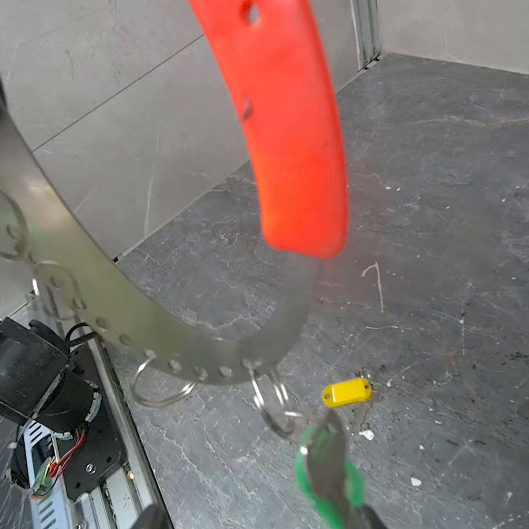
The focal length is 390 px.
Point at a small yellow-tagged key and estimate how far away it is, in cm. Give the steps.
Pixel: (345, 393)
Edges: (322, 398), (370, 386)
Apparent span = sqrt((370 - 322)^2 + (398 - 386)^2) = 49 px
True span ≈ 4.7 cm
Depth = focal length * true span / apparent span = 390 * 4.7 / 49 = 37.4 cm
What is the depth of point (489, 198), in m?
0.458
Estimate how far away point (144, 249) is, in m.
0.657
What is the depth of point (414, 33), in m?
0.705
